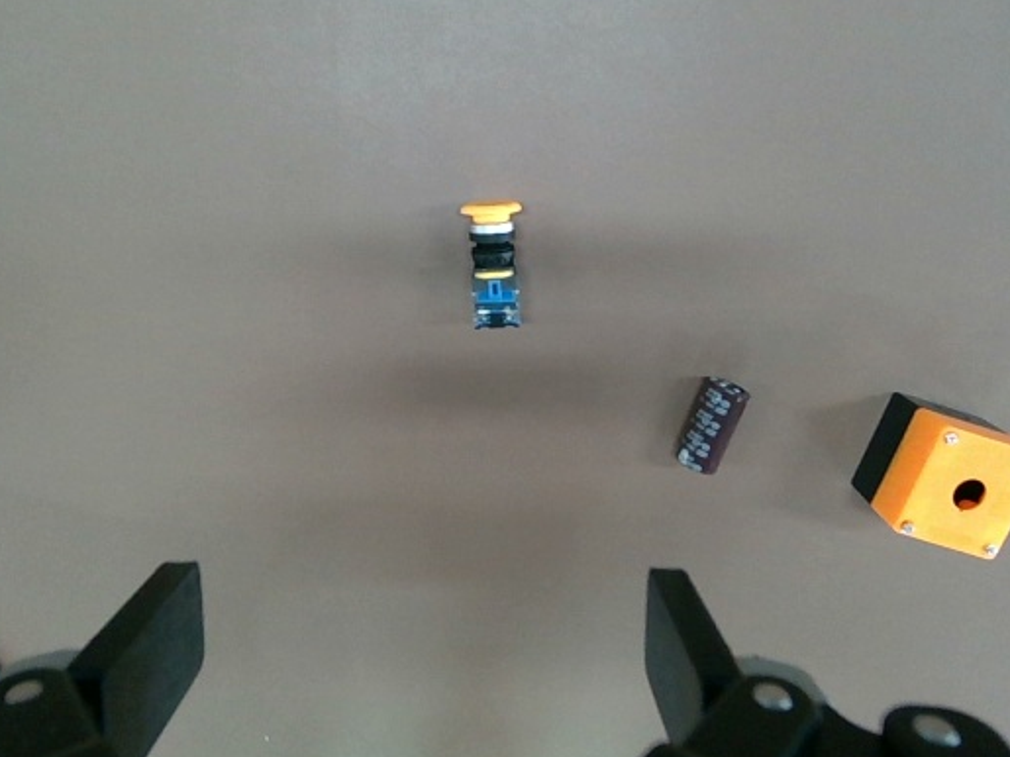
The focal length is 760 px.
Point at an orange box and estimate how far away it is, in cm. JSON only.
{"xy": [954, 475], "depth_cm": 47.7}
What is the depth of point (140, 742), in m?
0.120
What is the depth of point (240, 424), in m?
0.546
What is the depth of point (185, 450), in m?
0.552
